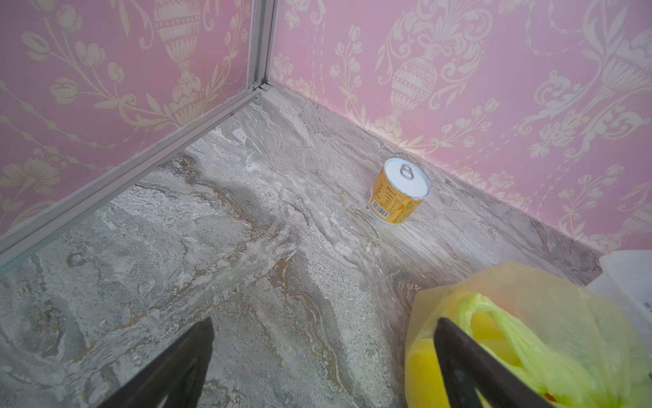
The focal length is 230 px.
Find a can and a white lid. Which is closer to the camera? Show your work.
Can: pixel (399, 190), depth ~ 30.9 cm
White lid: pixel (399, 169), depth ~ 34.1 cm
Depths: 30.9 < 34.1
Closer: can
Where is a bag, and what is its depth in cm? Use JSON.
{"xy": [580, 335], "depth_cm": 17.5}
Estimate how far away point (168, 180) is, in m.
0.28
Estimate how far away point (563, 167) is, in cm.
46.3
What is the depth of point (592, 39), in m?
0.35
